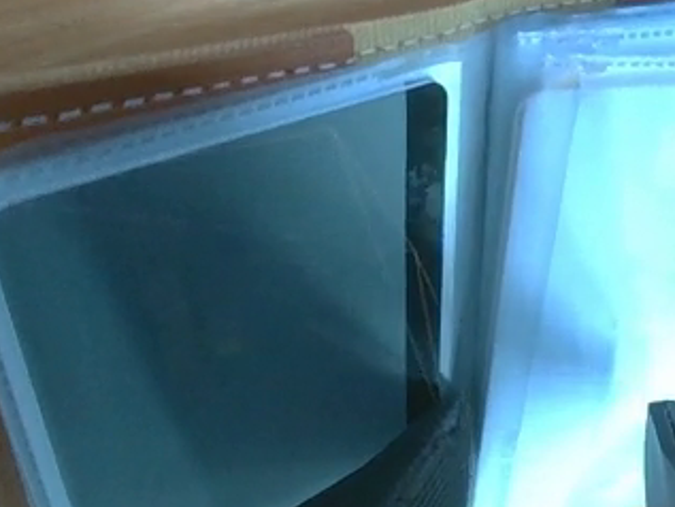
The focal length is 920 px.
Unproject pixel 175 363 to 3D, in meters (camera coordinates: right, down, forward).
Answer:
(-0.020, 0.014, 0.126)

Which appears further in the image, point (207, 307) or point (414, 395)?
point (414, 395)

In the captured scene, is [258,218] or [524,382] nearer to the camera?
[258,218]

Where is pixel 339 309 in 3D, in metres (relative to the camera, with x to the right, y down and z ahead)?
(0.001, 0.008, 0.132)

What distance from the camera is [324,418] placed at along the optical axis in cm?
14.1

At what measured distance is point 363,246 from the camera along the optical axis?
0.422 feet

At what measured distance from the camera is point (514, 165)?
0.419 ft

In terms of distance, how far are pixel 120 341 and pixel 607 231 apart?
7.1 centimetres

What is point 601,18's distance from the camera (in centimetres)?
12.4

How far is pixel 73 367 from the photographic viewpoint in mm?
121

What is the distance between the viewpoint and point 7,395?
12.0 cm

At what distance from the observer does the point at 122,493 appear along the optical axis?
5.21 inches

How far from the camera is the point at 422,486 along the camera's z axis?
109mm

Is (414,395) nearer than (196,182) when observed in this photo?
No

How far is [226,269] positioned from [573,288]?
5.4 cm

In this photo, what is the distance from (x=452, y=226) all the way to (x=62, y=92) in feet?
0.175

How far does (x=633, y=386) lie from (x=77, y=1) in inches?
4.22

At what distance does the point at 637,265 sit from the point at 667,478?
45 millimetres

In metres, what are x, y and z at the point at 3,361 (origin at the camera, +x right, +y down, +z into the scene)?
(-0.038, 0.013, 0.117)

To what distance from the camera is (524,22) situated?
0.396 feet
